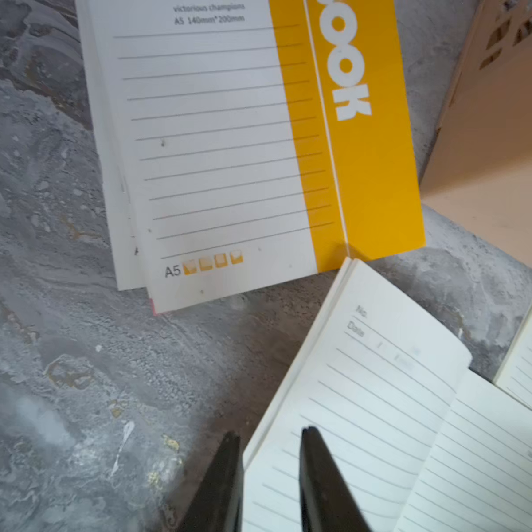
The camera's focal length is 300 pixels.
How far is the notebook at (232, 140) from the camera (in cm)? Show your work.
Physical span ~ 17.8 cm
Edge pixels: (100, 159), (408, 116)
Span in pixels = sqrt((408 - 100)**2 + (159 - 116)**2) = 311 px
Distance from the camera = focal length * physical span / span in pixels = 300 * 17.8 / 311 = 17.2 cm
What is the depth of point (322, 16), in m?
0.168
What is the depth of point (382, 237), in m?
0.181
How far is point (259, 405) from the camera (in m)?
0.174
